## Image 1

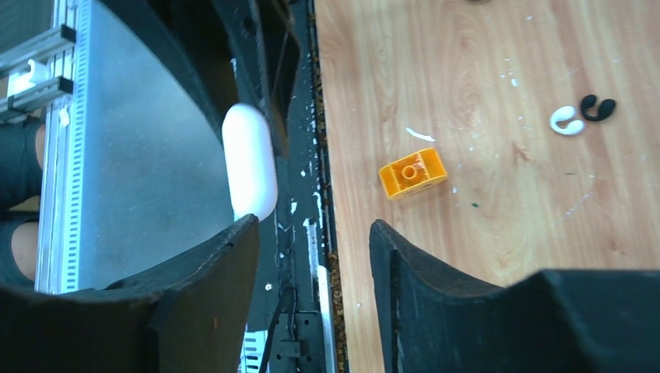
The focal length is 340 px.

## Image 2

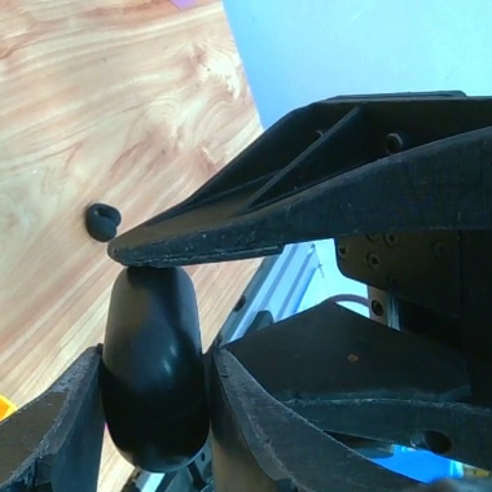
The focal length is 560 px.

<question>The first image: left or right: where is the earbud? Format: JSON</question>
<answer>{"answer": "right"}</answer>
